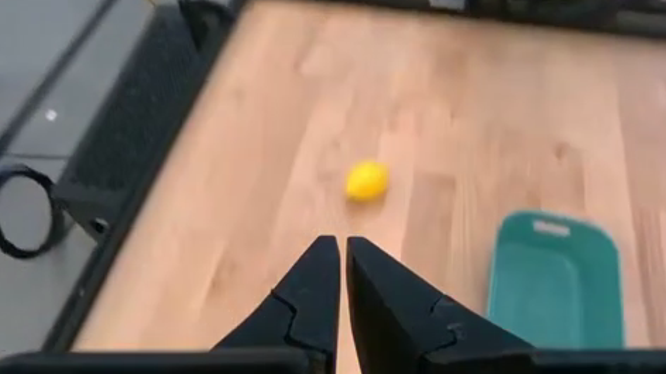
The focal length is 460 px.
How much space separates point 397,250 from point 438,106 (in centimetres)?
20.8

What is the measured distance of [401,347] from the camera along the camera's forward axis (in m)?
0.068

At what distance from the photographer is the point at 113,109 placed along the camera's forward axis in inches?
35.38

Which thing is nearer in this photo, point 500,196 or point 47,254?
point 500,196

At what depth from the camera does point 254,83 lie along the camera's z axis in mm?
612

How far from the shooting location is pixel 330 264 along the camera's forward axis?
0.090 m

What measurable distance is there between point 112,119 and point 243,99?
1.427 feet

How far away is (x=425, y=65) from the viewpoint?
62.5 centimetres

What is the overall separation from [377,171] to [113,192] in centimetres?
53.5

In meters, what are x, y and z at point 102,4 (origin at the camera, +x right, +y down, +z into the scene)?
(-1.004, -0.793, 1.904)

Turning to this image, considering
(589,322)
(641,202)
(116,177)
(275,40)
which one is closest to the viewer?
(589,322)

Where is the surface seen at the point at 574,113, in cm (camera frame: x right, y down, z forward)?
(29.8, -9.1, 58.1)

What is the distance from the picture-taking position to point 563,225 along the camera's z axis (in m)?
0.449

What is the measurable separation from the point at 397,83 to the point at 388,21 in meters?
0.122

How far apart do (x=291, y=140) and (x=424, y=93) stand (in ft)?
0.605

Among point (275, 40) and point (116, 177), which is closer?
point (275, 40)

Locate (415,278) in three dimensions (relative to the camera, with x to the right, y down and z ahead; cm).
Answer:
(1.5, 1.7, 8.4)

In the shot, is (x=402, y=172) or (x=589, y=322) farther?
(x=402, y=172)

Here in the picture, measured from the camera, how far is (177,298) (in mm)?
458

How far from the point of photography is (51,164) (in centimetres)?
148.7

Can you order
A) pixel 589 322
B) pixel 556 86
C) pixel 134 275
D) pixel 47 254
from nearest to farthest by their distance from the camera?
pixel 589 322
pixel 134 275
pixel 556 86
pixel 47 254

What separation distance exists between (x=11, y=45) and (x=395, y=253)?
2005 mm

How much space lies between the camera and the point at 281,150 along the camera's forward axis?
1.817 ft
